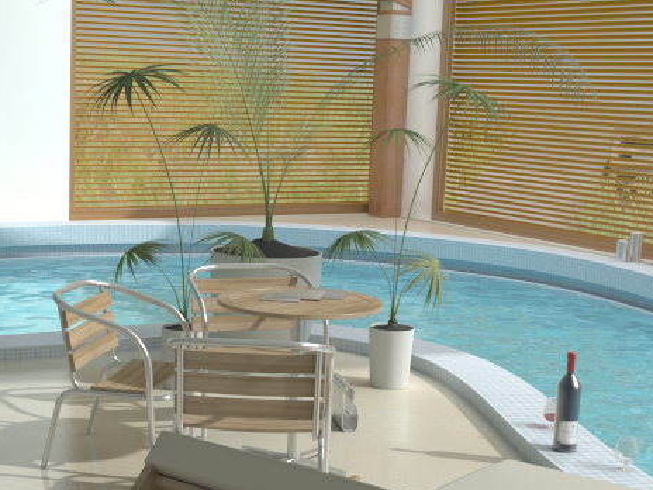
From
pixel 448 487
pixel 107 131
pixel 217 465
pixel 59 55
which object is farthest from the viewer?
pixel 107 131

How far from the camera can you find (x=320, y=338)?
7.78m

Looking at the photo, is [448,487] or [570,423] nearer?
[448,487]

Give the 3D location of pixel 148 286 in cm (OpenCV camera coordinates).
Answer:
(-163, 38, 1132)

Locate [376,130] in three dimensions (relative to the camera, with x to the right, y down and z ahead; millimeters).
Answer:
(615, -1424, 15665)

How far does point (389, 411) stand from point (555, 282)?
21.0ft

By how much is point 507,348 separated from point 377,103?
6.85 metres

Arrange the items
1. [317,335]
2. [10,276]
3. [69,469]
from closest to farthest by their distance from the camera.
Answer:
[69,469] < [317,335] < [10,276]

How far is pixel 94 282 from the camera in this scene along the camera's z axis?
5507mm

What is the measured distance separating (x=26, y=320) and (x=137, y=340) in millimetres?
4821

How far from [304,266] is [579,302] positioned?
16.6 ft

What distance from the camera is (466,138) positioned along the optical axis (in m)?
15.4

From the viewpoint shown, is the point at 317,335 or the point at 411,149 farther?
the point at 411,149

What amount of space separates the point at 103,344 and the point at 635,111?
8895 millimetres

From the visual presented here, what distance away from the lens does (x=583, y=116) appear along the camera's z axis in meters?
13.7

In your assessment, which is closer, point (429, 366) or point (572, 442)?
point (572, 442)

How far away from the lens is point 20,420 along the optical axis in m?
5.83

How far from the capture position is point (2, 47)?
13081 mm

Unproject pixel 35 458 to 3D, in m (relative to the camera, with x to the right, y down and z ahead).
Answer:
(-1.24, 0.91, 5.26)

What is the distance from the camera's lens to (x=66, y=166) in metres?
13.6

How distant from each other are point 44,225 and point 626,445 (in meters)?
8.70

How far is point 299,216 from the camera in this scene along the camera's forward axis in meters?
15.3

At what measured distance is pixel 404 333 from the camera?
6740mm
